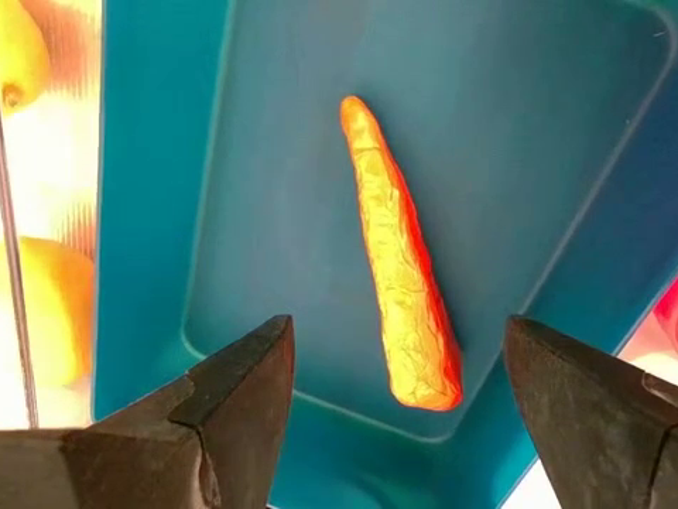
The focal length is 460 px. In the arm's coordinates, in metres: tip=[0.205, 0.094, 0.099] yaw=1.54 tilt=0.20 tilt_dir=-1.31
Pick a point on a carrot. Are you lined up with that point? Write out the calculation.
Carrot: pixel (417, 332)
Going straight down, the gripper lands at: (427, 206)
Offset right in the image ≈ 0.001 m
Offset up in the image ≈ -0.049 m
Image right, in the arm's axes = (cos(yaw), sin(yaw)) = (cos(1.54), sin(1.54)) = (0.031, 1.000)
Image up, in the arm's axes = (-sin(yaw), cos(yaw)) = (-1.000, 0.031)
Move = offset right × image right + offset up × image up = 0.001 × (0.031, 1.000) + (-0.049) × (-1.000, 0.031) = (0.049, -0.001) m
New position = tip + move = (0.205, 0.094) + (0.049, -0.001) = (0.254, 0.093) m
Distance to move = √(0.049² + (-0.001)²) = 0.049 m
Lined up (within 0.02 m)? 0.049 ≥ 0.02, so no
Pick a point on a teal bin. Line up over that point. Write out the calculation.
Teal bin: pixel (586, 118)
Going straight down, the gripper lands at: (427, 206)
Offset right in the image ≈ 0.062 m
Offset up in the image ≈ 0.040 m
Image right, in the arm's axes = (cos(yaw), sin(yaw)) = (cos(1.54), sin(1.54)) = (0.031, 1.000)
Image up, in the arm's axes = (-sin(yaw), cos(yaw)) = (-1.000, 0.031)
Move = offset right × image right + offset up × image up = 0.062 × (0.031, 1.000) + 0.040 × (-1.000, 0.031) = (-0.038, 0.063) m
New position = tip + move = (0.205, 0.094) + (-0.038, 0.063) = (0.167, 0.157) m
Distance to move = √((-0.038)² + 0.063²) = 0.074 m
Lined up before moving (within 0.02 m)? 0.074 ≥ 0.02, so no
